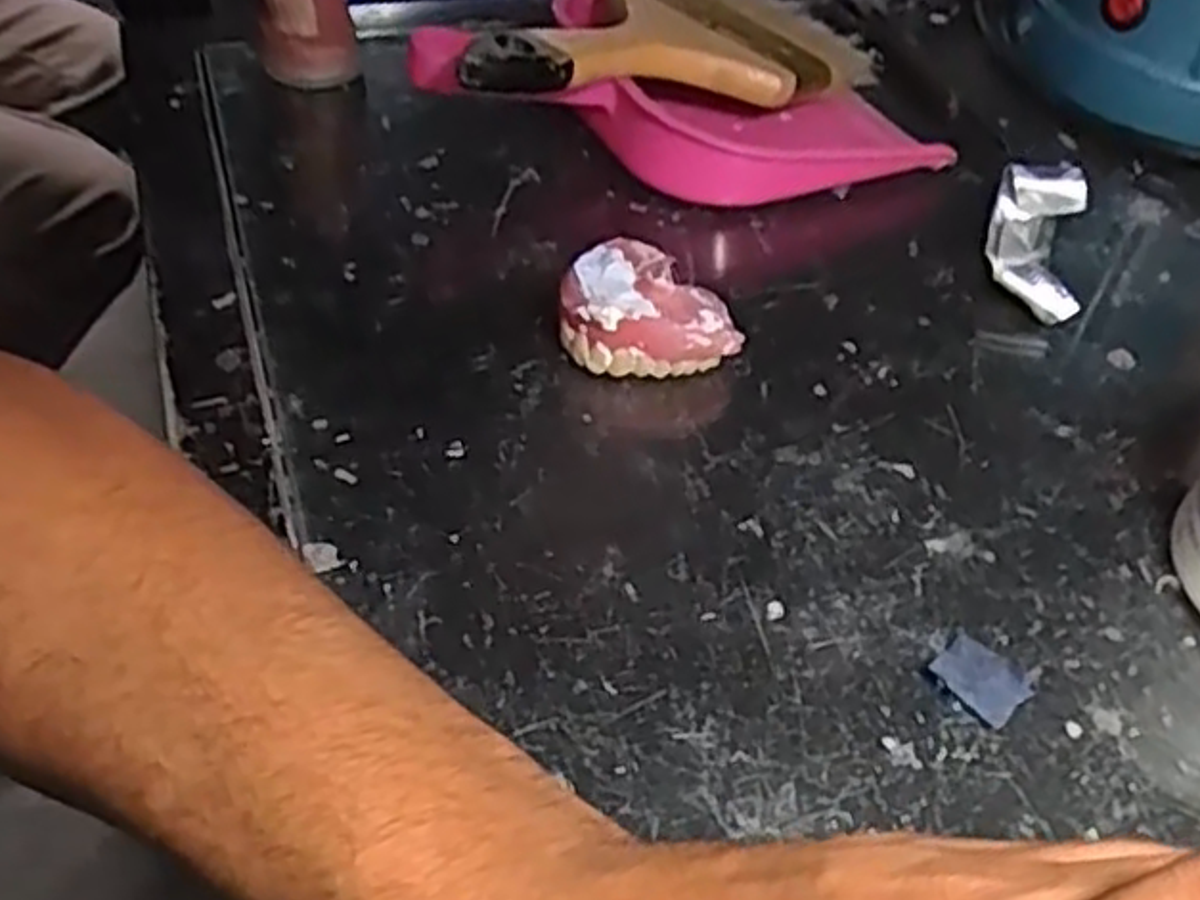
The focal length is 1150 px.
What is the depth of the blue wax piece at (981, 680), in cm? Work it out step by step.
Edges: (942, 646), (1021, 707)
True size ≈ 2.8 cm
Size in pixels = √((1021 − 942)² + (707 − 646)²) = 100 px
Depth = focal length × true size ÷ size in pixels = 1150 × 2.8 ÷ 100 = 32.2 cm
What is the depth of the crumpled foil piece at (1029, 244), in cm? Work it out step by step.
Edges: (1057, 164), (1046, 327)
True size ≈ 6.2 cm
Size in pixels = √((1057 − 1046)² + (327 − 164)²) = 163 px
Depth = focal length × true size ÷ size in pixels = 1150 × 6.2 ÷ 163 = 43.7 cm
